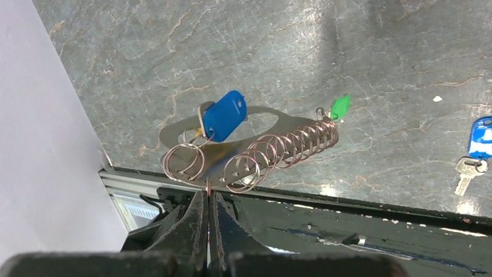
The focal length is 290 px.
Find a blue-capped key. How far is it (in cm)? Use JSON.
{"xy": [486, 126], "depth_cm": 29.5}
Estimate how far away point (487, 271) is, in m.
0.375
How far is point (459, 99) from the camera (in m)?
0.296
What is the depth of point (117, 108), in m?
0.595
